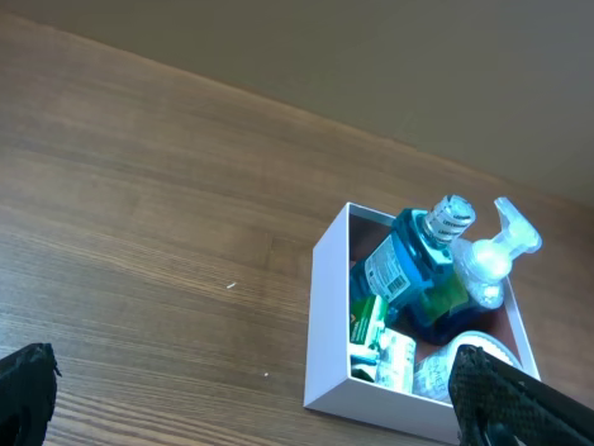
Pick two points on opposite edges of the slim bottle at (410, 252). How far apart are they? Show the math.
Real size ≈ 6.6 cm
Opposite edges: (390, 234), (443, 281)
Apparent size = √((443 − 390)² + (281 − 234)²) = 71 px
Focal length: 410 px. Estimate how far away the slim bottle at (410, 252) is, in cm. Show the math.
Distance = focal length × real size / apparent size = 410 × 6.6 / 71 = 38.1 cm
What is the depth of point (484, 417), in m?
0.082
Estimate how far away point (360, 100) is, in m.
0.659
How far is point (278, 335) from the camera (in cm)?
42.1
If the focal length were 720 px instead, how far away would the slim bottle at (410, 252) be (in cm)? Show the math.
Distance = focal length × real size / apparent size = 720 × 6.6 / 71 = 66.9 cm
